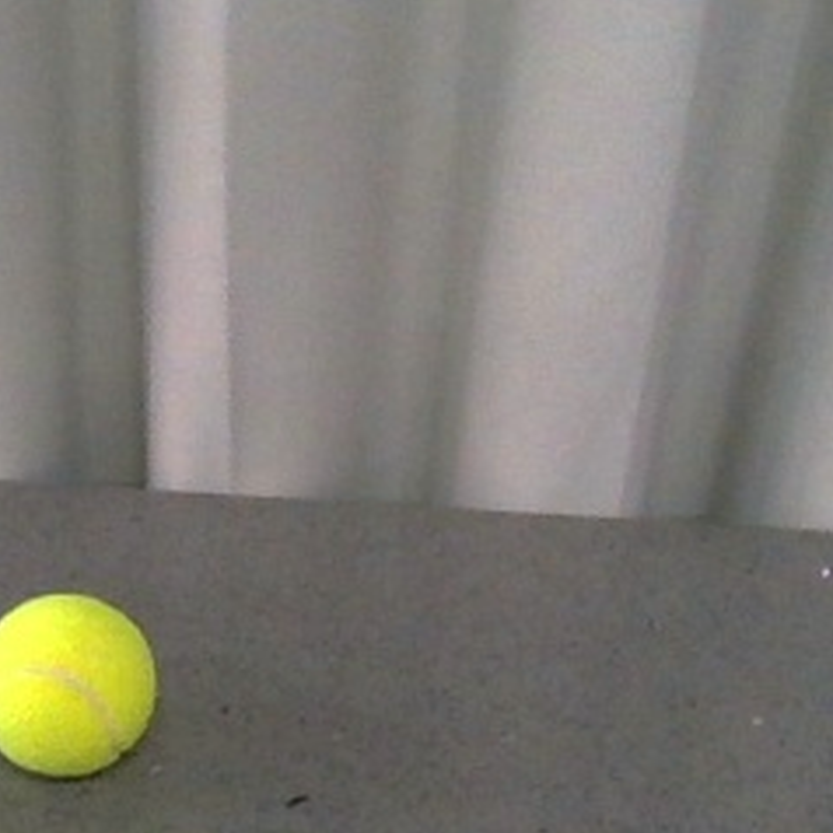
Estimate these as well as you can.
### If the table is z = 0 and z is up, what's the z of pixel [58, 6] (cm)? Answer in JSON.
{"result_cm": 23.7}

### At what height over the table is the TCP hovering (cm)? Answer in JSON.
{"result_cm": 28.1}

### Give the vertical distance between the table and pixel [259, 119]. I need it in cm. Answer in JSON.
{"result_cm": 19.5}

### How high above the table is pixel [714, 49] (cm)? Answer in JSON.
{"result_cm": 23.2}

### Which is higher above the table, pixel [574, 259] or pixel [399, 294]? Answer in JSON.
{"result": "pixel [574, 259]"}

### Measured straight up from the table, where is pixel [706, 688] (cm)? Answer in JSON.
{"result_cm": 0.0}

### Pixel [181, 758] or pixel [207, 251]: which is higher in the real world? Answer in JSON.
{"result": "pixel [207, 251]"}

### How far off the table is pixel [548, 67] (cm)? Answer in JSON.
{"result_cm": 22.2}

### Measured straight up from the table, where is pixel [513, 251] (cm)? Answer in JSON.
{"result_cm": 13.6}

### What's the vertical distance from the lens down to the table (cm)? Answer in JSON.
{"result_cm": 35.1}

